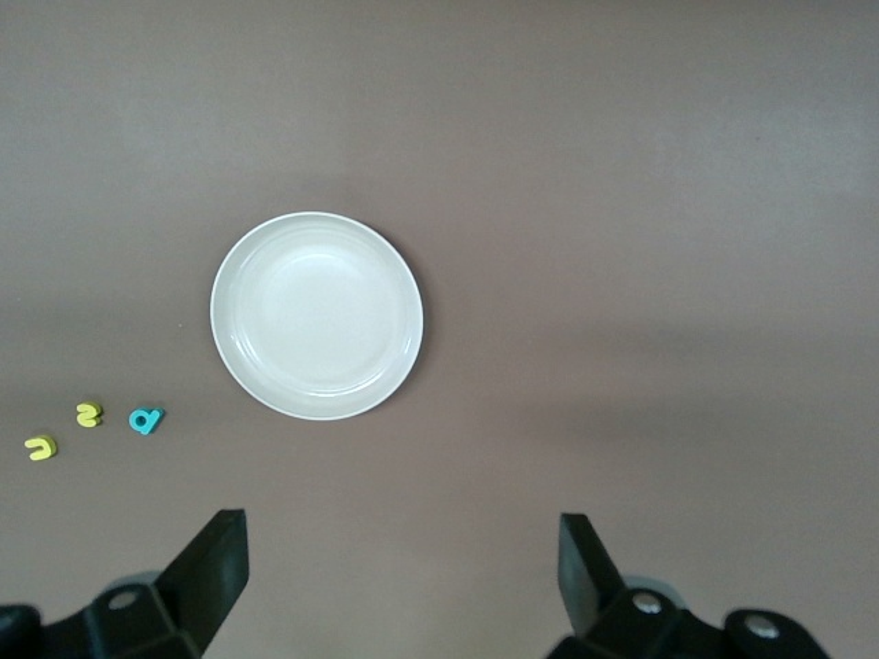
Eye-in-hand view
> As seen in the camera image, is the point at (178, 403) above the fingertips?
Yes.
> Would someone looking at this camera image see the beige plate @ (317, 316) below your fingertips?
No.
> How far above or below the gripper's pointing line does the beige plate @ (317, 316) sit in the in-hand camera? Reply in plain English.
Moving 3.3 centimetres up aligns it.
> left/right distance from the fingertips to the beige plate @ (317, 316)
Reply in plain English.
My estimate is 10.7 centimetres left.
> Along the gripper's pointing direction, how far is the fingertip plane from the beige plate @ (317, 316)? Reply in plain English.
35.8 centimetres from the fingertips.
